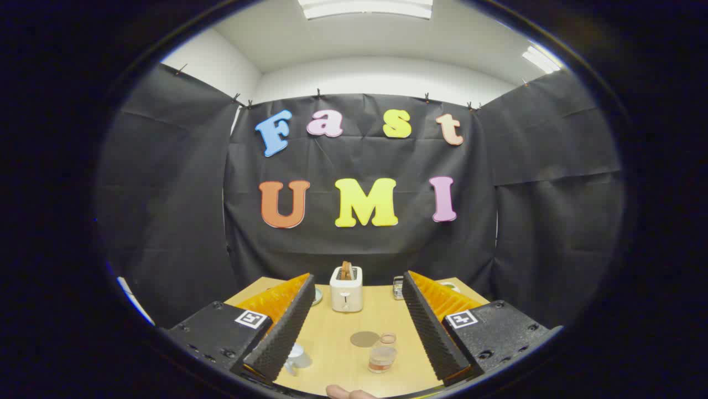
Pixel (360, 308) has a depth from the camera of 0.577 m.
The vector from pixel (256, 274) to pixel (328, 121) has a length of 1.184 m.
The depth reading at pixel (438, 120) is 1.022 m.
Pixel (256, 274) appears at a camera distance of 0.920 m.
